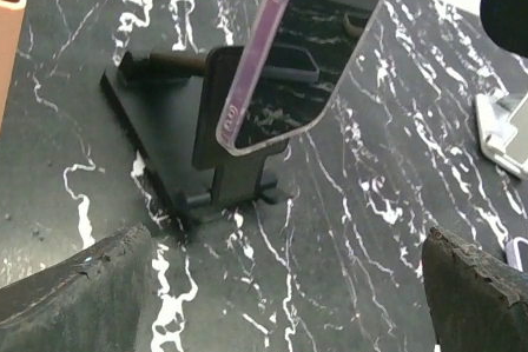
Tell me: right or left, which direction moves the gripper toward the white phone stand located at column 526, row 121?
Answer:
Right.
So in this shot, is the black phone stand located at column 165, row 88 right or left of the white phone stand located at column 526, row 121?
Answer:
Left.
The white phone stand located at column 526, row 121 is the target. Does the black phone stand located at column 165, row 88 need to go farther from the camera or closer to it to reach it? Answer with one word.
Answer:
Farther.
